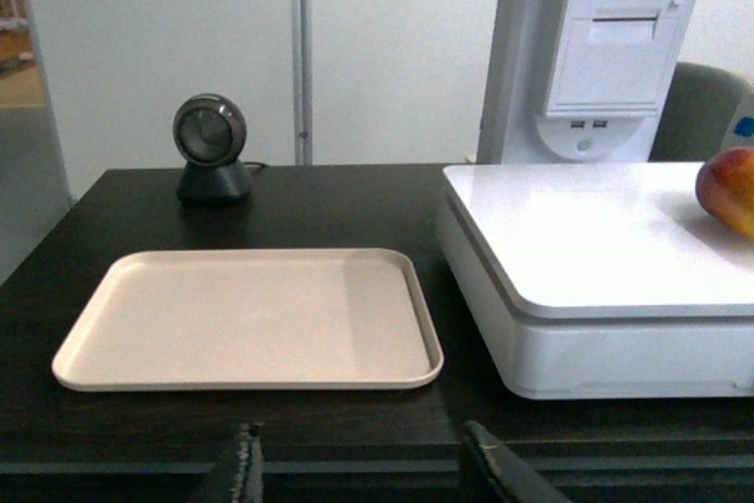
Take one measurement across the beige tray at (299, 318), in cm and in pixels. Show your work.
Real size: about 29.9 cm
Edge pixels: (76, 321), (428, 317)
Apparent size = sqrt((428 - 76)^2 + (321 - 317)^2) = 352 px
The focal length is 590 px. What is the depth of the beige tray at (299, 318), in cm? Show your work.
Distance from the camera = focal length * real size / apparent size = 590 * 29.9 / 352 = 50.1 cm
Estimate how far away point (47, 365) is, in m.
0.475
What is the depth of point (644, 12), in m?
0.567
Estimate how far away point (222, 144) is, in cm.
73.2
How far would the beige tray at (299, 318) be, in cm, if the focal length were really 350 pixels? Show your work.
Distance from the camera = focal length * real size / apparent size = 350 * 29.9 / 352 = 29.7 cm
